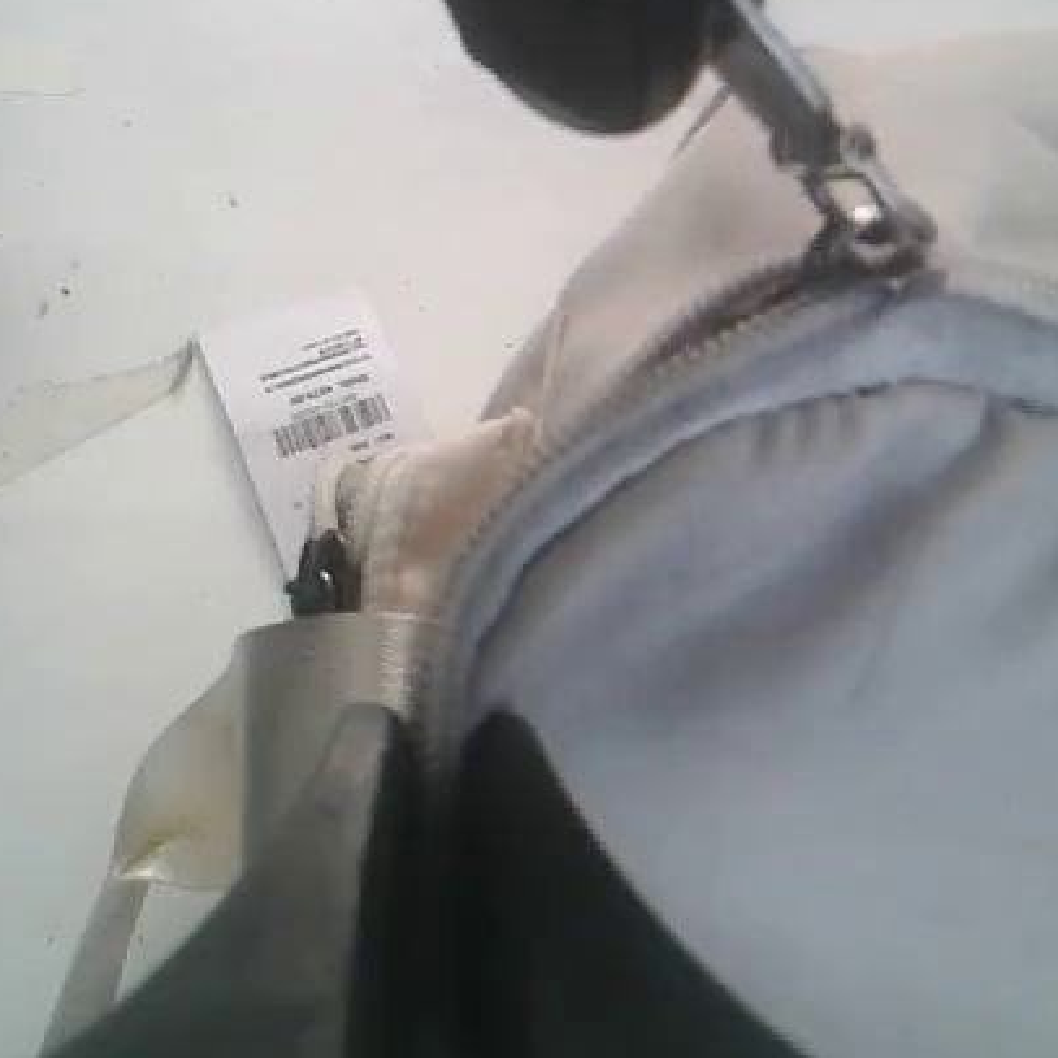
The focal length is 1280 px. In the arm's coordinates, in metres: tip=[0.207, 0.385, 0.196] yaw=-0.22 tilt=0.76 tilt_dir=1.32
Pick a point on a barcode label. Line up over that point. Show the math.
Barcode label: pixel (305, 406)
Spot straight below the gripper: (386, 933)
Gap right in the image: about -0.024 m
Gap up in the image: about 0.128 m
Image right, in the arm's axes = (cos(yaw), sin(yaw)) = (cos(-0.22), sin(-0.22)) = (0.976, -0.218)
Image up, in the arm's axes = (-sin(yaw), cos(yaw)) = (0.218, 0.976)
Move = gap right * image right + gap up * image up = -0.024 * (0.976, -0.218) + 0.128 * (0.218, 0.976) = (0.004, 0.130) m
New position = tip + move = (0.207, 0.385) + (0.004, 0.130) = (0.211, 0.515) m
Distance to move = sqrt(0.004^2 + 0.130^2) = 0.130 m
Lined up already (within 0.02 m)? 0.130 >= 0.02, so no
